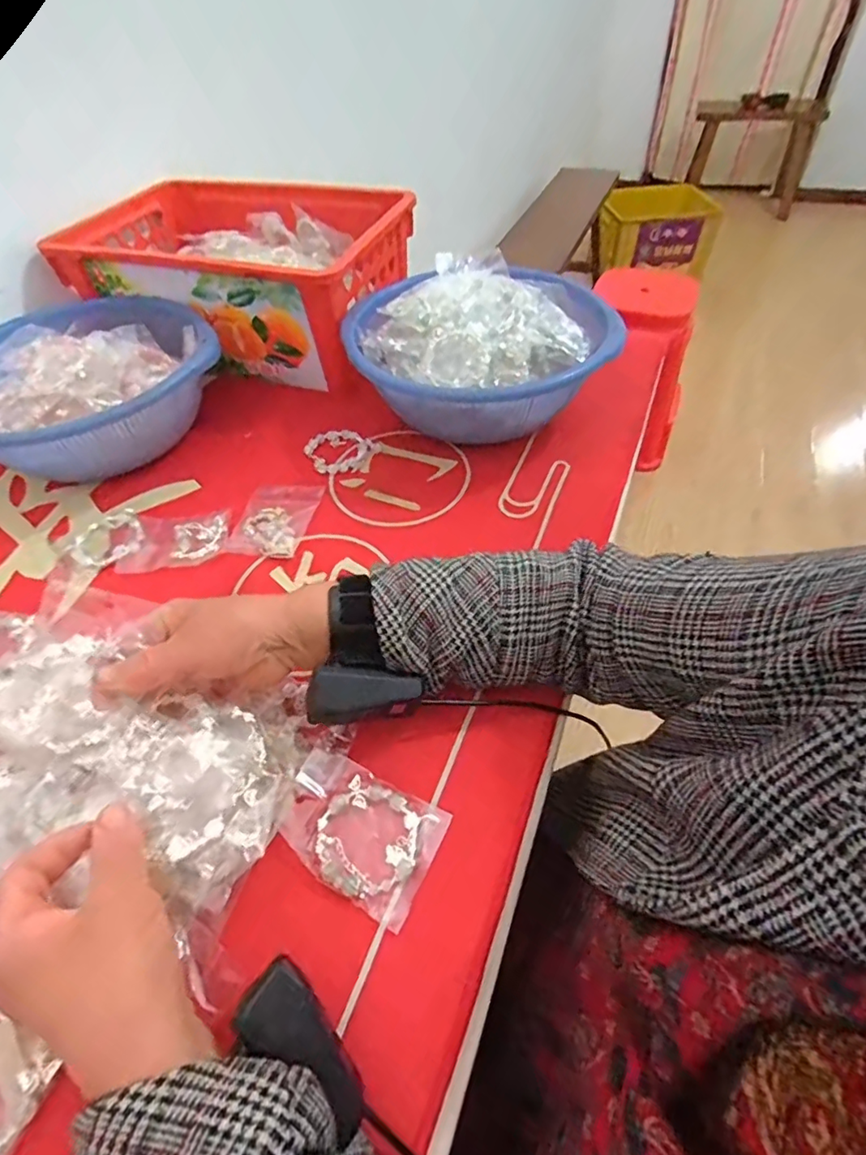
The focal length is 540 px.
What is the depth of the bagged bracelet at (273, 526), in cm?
50.9
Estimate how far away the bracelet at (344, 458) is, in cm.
56.9
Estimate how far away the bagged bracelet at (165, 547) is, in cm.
48.9
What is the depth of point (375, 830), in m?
0.32
